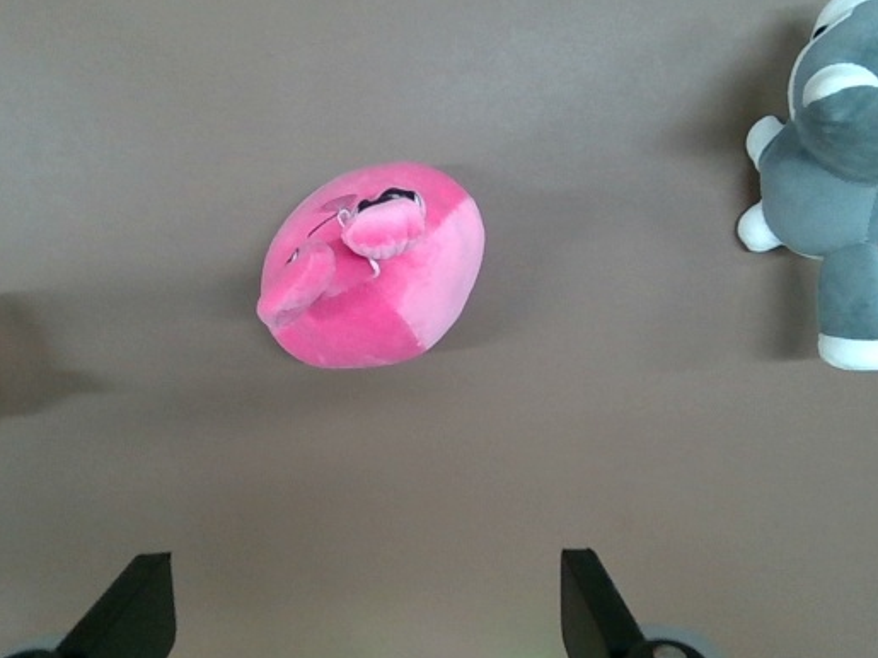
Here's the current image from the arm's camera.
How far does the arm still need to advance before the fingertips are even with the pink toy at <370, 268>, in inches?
11.1in.
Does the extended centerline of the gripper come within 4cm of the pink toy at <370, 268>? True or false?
False.
